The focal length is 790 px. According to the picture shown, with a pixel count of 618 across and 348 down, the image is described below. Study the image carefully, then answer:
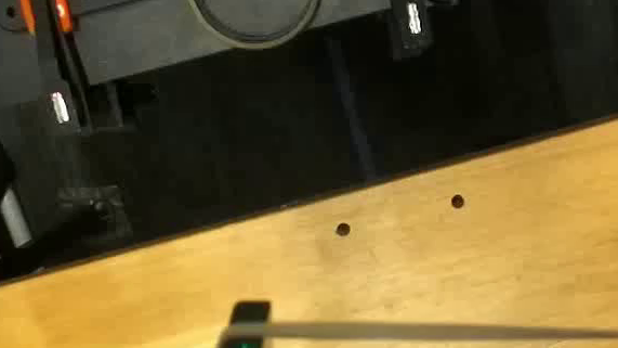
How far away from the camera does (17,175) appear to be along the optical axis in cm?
151.7

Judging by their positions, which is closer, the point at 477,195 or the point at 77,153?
the point at 477,195

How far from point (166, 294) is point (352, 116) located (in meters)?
0.92

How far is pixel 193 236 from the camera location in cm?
55.7

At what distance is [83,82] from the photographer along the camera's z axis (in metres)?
0.58

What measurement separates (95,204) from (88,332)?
0.97m

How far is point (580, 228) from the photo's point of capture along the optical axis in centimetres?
53.5

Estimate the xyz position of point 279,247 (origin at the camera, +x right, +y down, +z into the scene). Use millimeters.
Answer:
(-20, 52, 553)

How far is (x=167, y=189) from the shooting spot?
149.4cm

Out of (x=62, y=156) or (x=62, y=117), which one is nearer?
(x=62, y=117)

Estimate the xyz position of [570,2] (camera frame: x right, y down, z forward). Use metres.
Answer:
(0.456, -0.297, 1.386)

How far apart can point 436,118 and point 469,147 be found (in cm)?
8.1

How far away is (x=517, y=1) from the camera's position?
4.569 feet

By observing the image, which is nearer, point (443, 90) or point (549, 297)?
point (549, 297)

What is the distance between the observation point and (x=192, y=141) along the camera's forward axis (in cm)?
147.2

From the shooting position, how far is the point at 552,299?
1.788 feet

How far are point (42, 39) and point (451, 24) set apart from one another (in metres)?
0.97
